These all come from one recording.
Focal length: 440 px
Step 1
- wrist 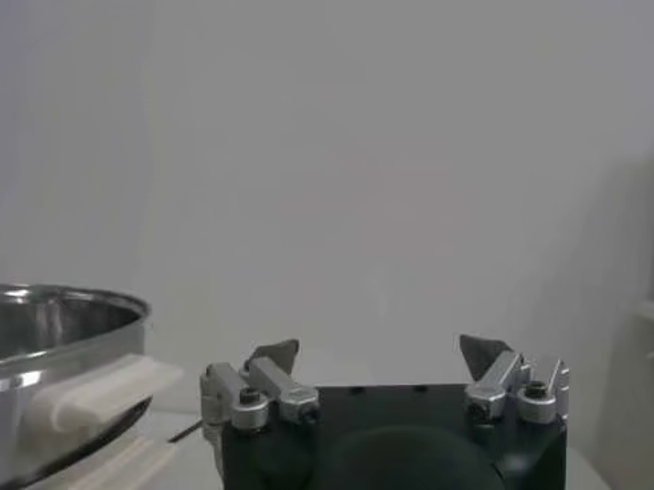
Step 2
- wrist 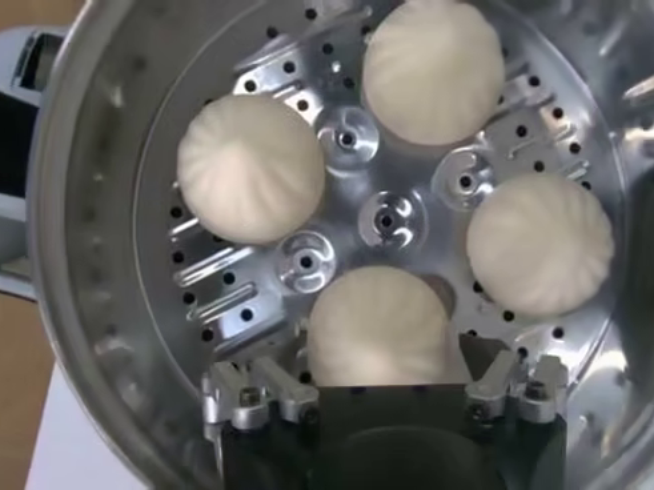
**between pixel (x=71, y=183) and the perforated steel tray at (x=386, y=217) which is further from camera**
the perforated steel tray at (x=386, y=217)

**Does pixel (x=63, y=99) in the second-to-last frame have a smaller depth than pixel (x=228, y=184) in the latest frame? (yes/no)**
no

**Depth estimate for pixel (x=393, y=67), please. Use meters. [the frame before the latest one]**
0.63 m

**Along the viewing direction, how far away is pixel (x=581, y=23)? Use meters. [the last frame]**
0.21 m

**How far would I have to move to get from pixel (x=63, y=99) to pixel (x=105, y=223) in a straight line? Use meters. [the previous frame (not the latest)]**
0.19 m

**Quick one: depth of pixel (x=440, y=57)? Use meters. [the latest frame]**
0.19 m

